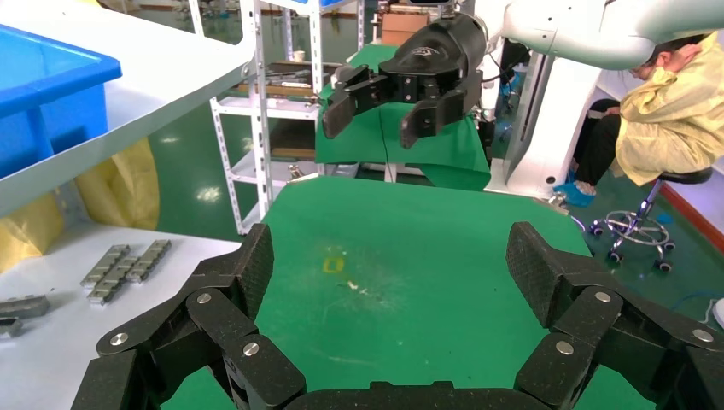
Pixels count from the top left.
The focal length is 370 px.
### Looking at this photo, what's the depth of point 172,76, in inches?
17.8

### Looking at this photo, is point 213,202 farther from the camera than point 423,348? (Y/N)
Y

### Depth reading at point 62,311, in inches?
25.1

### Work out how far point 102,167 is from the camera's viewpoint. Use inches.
32.0

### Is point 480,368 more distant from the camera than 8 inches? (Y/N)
Y

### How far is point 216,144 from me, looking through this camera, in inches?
105.4

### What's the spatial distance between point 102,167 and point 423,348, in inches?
30.9

